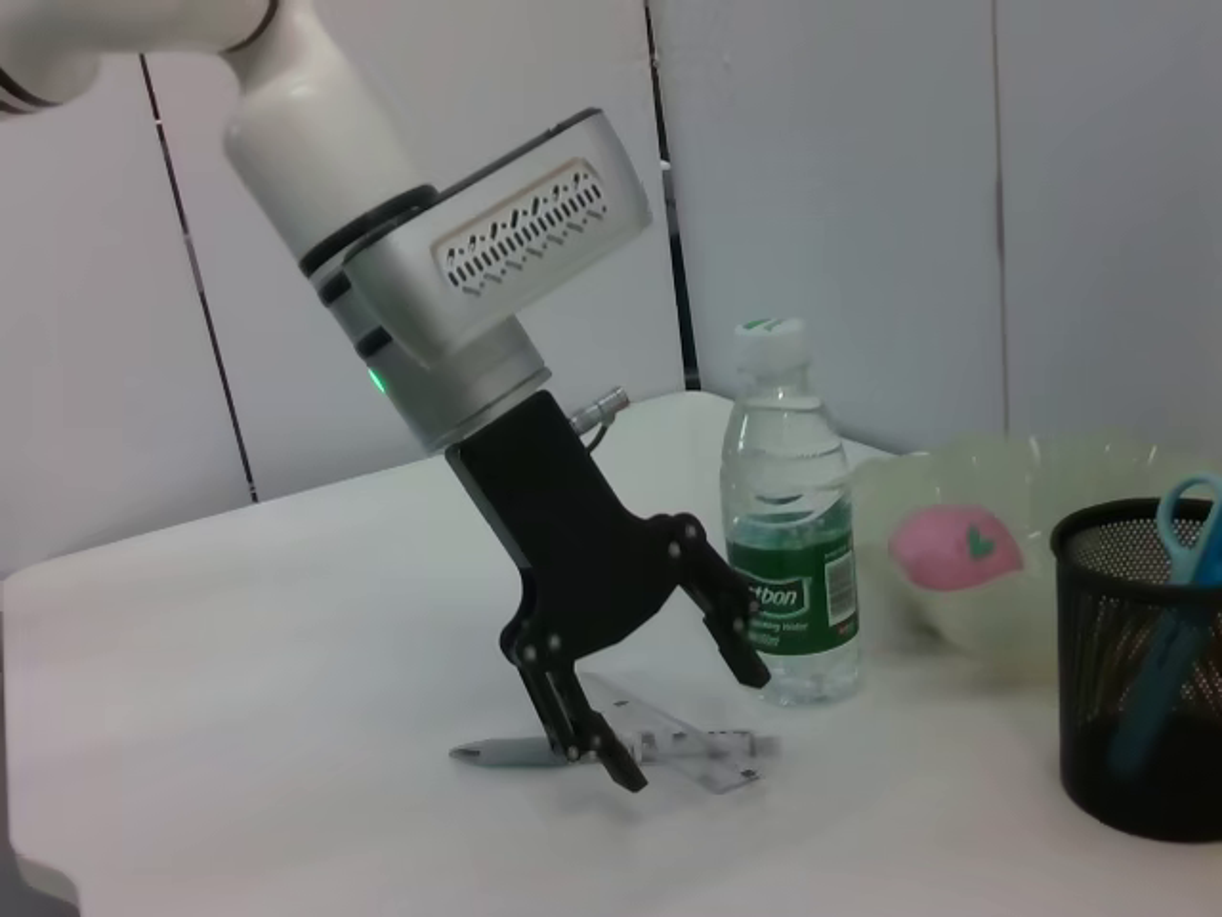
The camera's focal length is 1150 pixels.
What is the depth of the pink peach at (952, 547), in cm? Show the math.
Real size ≈ 5.9 cm
Opposite edges: (902, 565), (1008, 527)
Size in the image = √((1008 − 902)² + (565 − 527)²) = 113 px
Depth = focal length × real size ÷ size in the image = 1150 × 5.9 ÷ 113 = 60.0 cm
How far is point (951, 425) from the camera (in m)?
0.81
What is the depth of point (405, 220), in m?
0.38
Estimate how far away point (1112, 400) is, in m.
0.68
